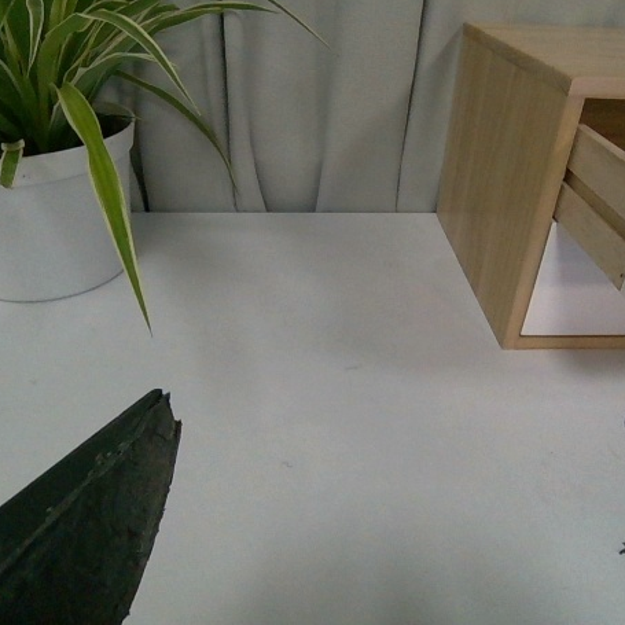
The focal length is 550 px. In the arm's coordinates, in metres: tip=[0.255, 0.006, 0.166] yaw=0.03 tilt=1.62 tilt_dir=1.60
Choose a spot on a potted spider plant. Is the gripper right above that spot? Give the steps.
Potted spider plant: pixel (19, 213)
Going straight down, the gripper lands: below the image
Error right in the image ≈ -0.250 m
Error up in the image ≈ 0.313 m
Image right, in the arm's axes = (cos(yaw), sin(yaw)) = (cos(0.03), sin(0.03)) = (1.000, 0.030)
Image up, in the arm's axes = (-sin(yaw), cos(yaw)) = (-0.030, 1.000)
Move = error right · image right + error up · image up = -0.250 · (1.000, 0.030) + 0.313 · (-0.030, 1.000) = (-0.259, 0.305) m
Goal = tip + move = (0.255, 0.006) + (-0.259, 0.305) = (-0.004, 0.311) m
Distance to move = √((-0.259)² + 0.305²) = 0.400 m
Lined up (within 0.02 m)? 0.400 ≥ 0.02, so no
